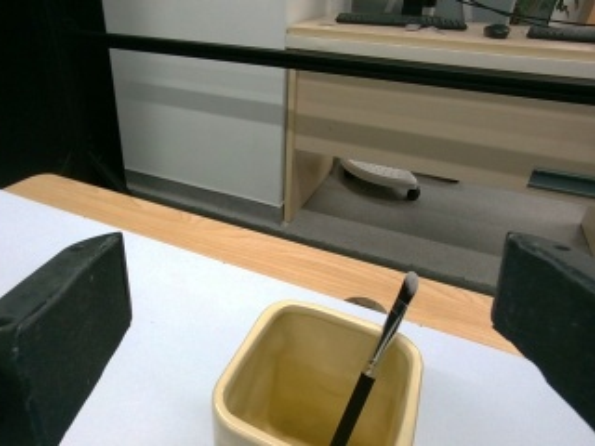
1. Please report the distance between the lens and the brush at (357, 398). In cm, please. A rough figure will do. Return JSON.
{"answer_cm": 20}
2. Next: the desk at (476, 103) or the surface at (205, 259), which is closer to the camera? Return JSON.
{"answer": "surface at (205, 259)"}
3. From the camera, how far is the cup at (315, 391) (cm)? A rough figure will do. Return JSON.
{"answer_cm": 24}
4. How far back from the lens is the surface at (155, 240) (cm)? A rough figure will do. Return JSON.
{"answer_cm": 45}
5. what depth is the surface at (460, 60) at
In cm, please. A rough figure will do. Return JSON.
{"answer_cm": 112}
